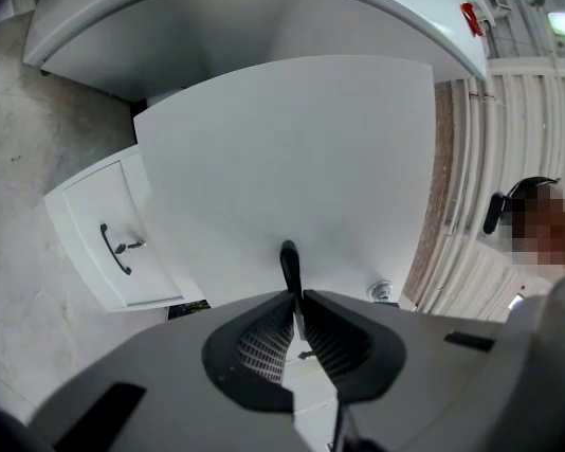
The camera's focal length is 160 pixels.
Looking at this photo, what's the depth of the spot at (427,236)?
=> Depth: 141.6 cm.
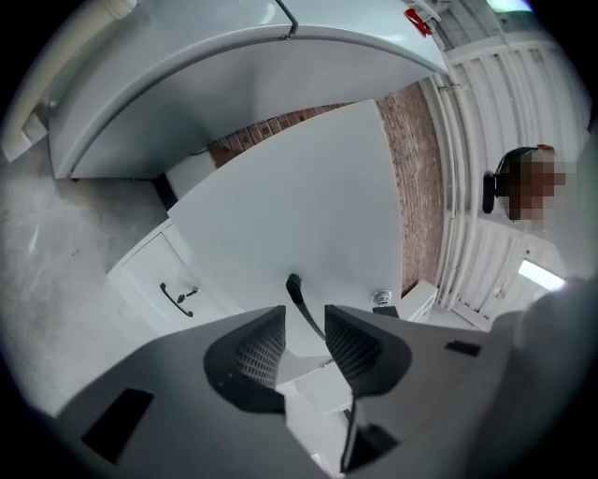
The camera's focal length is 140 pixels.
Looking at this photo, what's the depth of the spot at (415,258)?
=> Depth: 141.7 cm.
